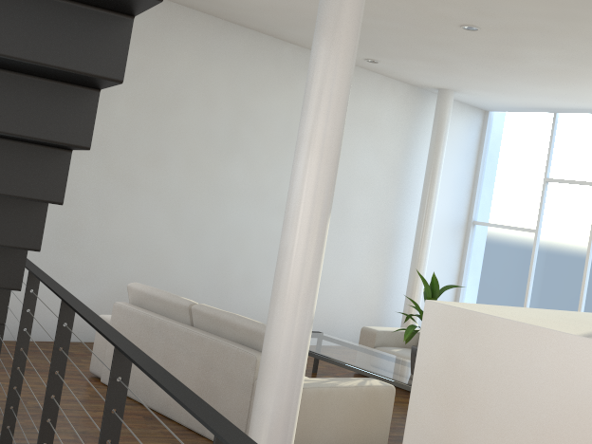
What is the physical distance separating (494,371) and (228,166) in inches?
149

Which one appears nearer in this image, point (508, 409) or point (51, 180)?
point (51, 180)

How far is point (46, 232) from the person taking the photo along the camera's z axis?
17.9 feet

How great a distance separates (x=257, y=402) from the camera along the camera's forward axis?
105 inches

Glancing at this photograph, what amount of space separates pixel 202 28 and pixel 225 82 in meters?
0.43

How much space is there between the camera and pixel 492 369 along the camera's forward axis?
288 centimetres

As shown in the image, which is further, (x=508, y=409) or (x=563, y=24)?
(x=563, y=24)

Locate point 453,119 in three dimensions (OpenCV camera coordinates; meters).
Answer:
(1.51, -0.99, 8.04)

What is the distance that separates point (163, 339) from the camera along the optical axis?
423 cm

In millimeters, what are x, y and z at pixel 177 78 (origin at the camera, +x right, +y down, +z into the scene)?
(-838, -1021, 5957)

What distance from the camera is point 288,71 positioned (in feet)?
21.7

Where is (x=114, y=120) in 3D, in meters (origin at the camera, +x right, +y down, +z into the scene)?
(-1.22, -0.68, 5.67)

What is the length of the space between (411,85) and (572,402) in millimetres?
5261

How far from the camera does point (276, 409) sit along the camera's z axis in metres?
2.64

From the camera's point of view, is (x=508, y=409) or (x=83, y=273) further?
(x=83, y=273)

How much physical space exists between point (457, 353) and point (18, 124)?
168cm

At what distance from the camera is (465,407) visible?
9.66 feet

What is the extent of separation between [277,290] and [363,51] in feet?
13.6

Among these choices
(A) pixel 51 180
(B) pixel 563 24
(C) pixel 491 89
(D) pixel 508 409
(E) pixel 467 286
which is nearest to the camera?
(A) pixel 51 180

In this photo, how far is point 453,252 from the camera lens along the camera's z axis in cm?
827

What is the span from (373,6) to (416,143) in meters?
2.79

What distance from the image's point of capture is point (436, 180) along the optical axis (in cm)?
751

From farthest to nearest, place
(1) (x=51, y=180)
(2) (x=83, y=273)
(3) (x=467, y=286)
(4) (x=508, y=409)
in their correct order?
(3) (x=467, y=286) > (2) (x=83, y=273) > (4) (x=508, y=409) > (1) (x=51, y=180)
